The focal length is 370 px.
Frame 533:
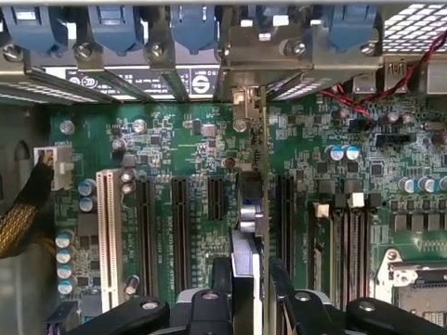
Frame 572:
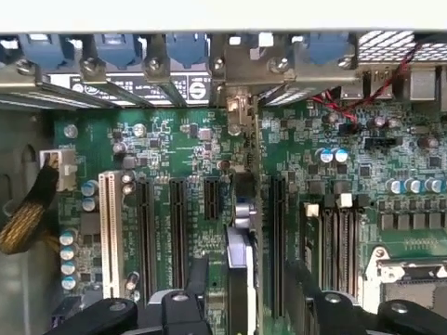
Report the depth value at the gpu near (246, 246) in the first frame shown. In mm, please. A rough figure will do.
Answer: Maybe 145 mm.
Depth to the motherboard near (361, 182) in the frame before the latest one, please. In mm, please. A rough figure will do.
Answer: Somewhere near 220 mm.
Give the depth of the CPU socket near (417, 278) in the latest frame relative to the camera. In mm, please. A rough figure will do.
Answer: 238 mm, roughly.
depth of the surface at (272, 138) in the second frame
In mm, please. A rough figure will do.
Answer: It's 228 mm away.
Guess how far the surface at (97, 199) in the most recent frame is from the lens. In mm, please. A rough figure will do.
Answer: I'd say 223 mm.
